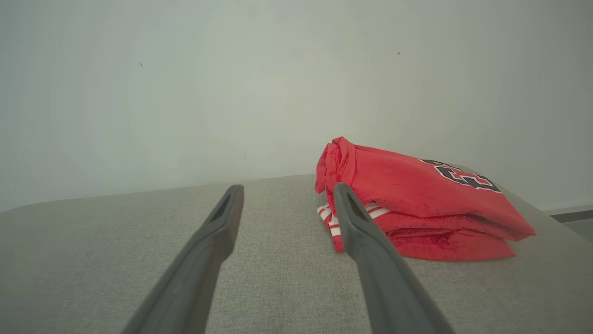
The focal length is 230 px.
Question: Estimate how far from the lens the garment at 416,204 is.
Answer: It's about 9.0 in away.

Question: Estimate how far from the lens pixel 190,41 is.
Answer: It's about 19.3 in away.

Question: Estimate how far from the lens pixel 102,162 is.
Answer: It's about 23.6 in away.

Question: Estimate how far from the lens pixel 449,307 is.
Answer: It's about 7.4 in away.

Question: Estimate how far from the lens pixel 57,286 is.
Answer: It's about 9.4 in away.

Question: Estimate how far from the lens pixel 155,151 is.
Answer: It's about 23.3 in away.

